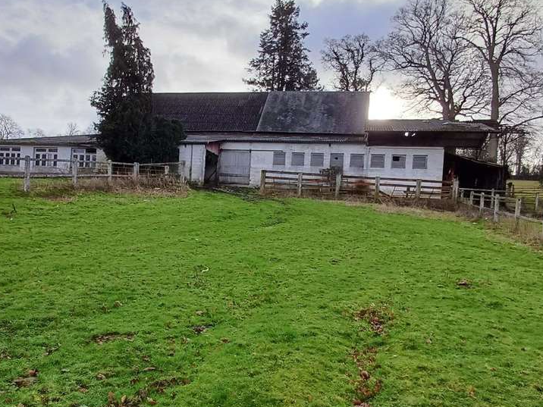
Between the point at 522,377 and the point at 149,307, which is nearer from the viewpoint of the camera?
the point at 522,377

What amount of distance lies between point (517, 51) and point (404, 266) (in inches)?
1381

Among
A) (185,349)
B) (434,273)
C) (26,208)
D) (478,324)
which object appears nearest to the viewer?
(185,349)

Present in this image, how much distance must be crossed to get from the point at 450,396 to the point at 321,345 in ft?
4.42

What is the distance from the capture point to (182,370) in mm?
3873

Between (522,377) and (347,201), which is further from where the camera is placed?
(347,201)

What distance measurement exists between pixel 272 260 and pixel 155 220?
14.1ft

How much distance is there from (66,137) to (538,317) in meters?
32.9

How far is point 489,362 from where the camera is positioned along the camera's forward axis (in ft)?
14.1

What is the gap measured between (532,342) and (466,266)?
11.1 feet

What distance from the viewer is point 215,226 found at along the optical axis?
10.7 m

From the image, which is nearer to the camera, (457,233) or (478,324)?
(478,324)

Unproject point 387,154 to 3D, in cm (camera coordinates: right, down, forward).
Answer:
(692, -289, 2545)

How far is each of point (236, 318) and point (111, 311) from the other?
5.24ft

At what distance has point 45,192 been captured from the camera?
1259 cm

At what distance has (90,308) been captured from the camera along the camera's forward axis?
16.9ft

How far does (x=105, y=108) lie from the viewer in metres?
23.4

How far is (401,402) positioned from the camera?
360cm

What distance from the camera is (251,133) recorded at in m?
29.9

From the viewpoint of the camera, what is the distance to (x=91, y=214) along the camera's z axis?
35.1 ft

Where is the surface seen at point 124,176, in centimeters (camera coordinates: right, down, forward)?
(-580, -103, 1610)

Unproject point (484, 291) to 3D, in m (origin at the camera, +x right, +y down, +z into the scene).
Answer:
(3.33, 1.39, 6.57)

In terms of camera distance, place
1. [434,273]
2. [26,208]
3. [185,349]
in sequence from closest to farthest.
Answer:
1. [185,349]
2. [434,273]
3. [26,208]
